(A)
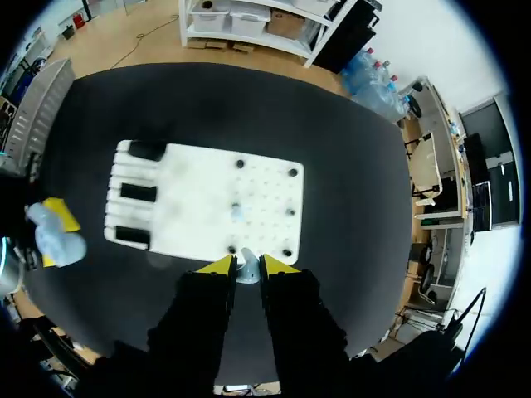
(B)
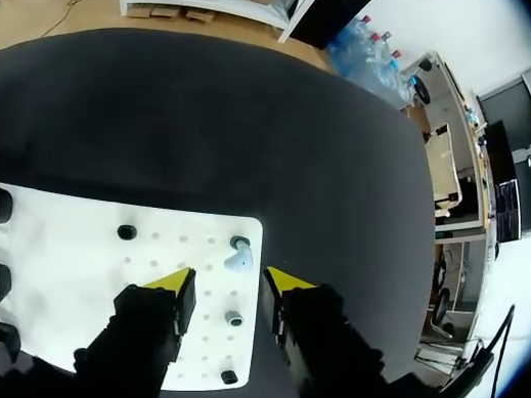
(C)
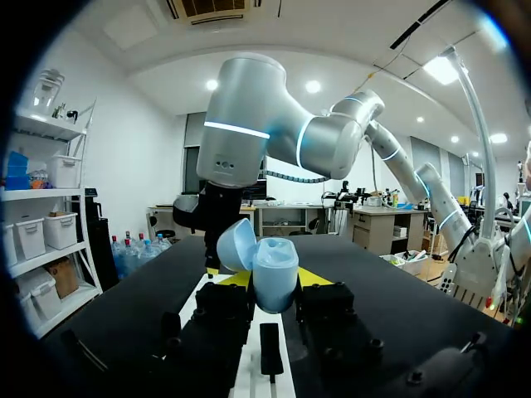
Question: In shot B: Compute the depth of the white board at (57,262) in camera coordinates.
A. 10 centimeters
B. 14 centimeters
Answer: A

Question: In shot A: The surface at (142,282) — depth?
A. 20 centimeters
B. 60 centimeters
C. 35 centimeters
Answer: A

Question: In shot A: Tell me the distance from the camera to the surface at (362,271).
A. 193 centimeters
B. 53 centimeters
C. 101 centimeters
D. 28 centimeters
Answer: D

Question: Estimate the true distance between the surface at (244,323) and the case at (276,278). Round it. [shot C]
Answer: 3 centimeters

